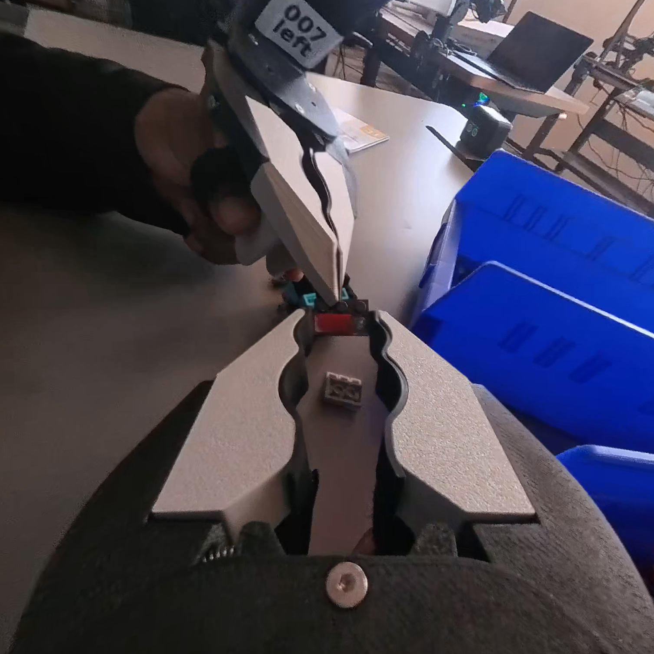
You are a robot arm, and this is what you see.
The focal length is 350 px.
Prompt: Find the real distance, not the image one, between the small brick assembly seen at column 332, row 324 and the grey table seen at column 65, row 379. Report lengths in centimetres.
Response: 14.6

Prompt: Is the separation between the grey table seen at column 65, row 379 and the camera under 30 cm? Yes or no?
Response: Yes

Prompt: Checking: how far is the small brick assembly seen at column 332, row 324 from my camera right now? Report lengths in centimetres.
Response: 14.8

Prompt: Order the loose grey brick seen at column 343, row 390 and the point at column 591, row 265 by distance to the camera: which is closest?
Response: loose grey brick seen at column 343, row 390

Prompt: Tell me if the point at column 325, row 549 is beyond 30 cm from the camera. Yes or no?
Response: No

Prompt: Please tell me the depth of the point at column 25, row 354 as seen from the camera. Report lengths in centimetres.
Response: 19.4

